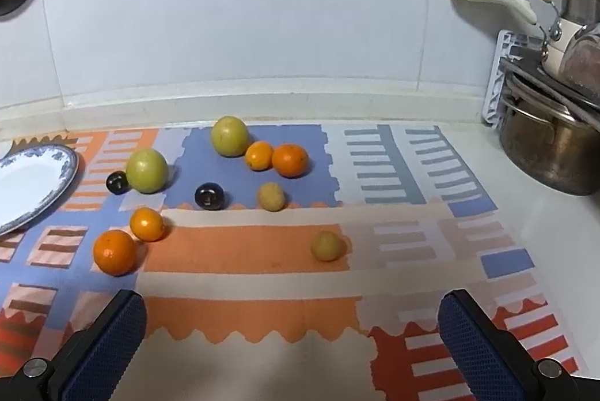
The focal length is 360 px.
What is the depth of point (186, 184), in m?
0.392
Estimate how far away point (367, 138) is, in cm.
47.9
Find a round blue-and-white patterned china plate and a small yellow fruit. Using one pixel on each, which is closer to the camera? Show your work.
Round blue-and-white patterned china plate: at (16, 188), depth: about 38.1 cm
Small yellow fruit: at (327, 246), depth: about 29.5 cm
Compare the depths: 29.5 < 38.1
Answer: small yellow fruit
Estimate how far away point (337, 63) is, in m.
0.500
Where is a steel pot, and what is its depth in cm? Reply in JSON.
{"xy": [545, 139], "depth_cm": 37.2}
